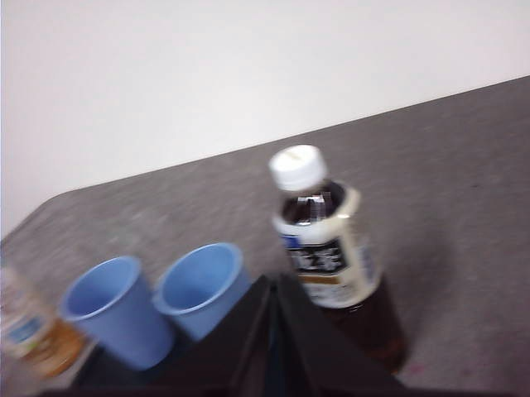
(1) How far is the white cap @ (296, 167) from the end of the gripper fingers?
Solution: 0.123 m
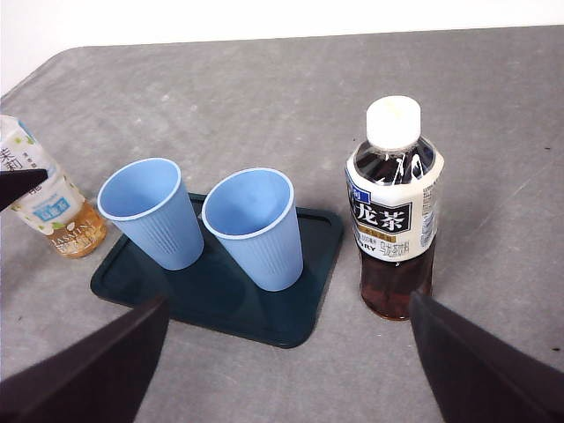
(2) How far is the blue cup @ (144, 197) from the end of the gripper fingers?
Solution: 0.341 m
